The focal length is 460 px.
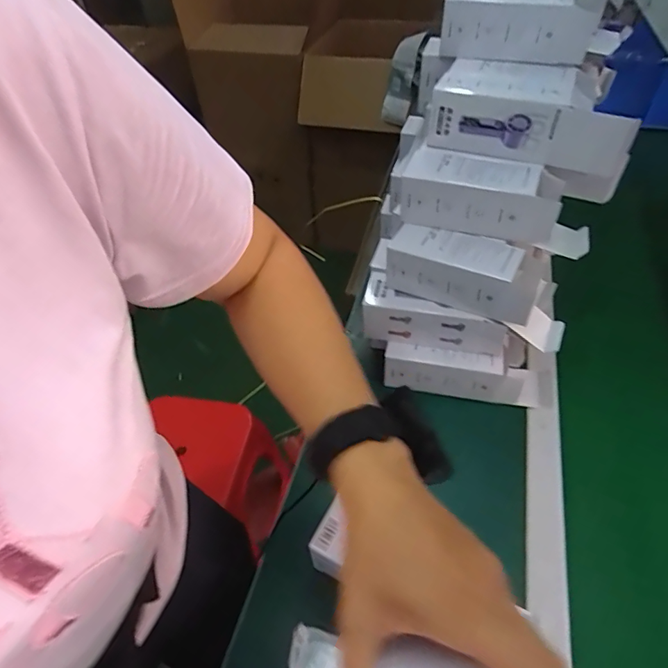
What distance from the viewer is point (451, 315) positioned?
61.6cm

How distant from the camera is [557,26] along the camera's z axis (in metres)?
0.575

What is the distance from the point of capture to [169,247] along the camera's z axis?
0.870ft

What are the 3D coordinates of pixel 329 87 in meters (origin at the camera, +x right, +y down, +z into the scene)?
(-0.015, -0.812, 1.522)

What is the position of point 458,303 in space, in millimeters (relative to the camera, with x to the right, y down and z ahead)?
(163, -40, 604)

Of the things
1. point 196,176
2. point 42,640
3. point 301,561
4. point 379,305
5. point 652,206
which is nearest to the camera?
point 42,640

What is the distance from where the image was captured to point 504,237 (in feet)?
1.957

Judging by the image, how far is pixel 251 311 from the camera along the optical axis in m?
0.382

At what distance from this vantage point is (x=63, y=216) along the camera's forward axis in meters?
0.184

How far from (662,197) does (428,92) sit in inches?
26.30

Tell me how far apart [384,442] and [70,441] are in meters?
0.176

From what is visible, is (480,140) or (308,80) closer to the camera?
(480,140)

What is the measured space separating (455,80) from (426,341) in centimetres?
34.7

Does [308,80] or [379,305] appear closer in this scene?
[379,305]

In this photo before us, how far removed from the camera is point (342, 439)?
11.73 inches

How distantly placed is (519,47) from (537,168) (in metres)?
0.163

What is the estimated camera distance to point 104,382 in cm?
20.5

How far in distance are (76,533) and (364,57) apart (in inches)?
61.71

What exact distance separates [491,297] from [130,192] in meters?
0.458

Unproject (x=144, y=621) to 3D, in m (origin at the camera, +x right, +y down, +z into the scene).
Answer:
(-0.158, 0.241, 0.387)

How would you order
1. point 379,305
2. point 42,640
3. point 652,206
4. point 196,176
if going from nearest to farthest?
1. point 42,640
2. point 196,176
3. point 379,305
4. point 652,206

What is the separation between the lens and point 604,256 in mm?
1137

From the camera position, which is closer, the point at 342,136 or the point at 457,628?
the point at 457,628
